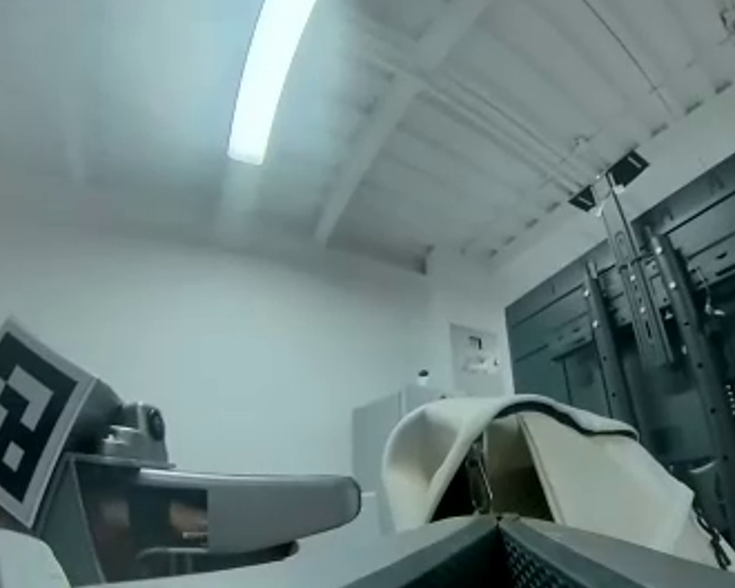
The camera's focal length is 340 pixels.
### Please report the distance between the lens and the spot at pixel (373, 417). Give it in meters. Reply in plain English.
The distance between the lens and the spot at pixel (373, 417) is 1.95 meters.

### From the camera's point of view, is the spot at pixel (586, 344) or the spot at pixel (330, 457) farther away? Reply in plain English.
Given the spot at pixel (330, 457) and the spot at pixel (586, 344), the farther one from the lens is the spot at pixel (330, 457).

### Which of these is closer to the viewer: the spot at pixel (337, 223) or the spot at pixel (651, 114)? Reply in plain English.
Of the spot at pixel (337, 223) and the spot at pixel (651, 114), nearest the camera position is the spot at pixel (651, 114).

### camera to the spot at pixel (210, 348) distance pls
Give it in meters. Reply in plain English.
The spot at pixel (210, 348) is at a depth of 2.18 meters.

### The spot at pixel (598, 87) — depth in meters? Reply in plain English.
From where the picture was taken, the spot at pixel (598, 87) is about 1.61 meters away.

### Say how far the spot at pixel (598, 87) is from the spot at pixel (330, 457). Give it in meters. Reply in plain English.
The 3D distance between the spot at pixel (598, 87) and the spot at pixel (330, 457) comes to 2.86 meters.

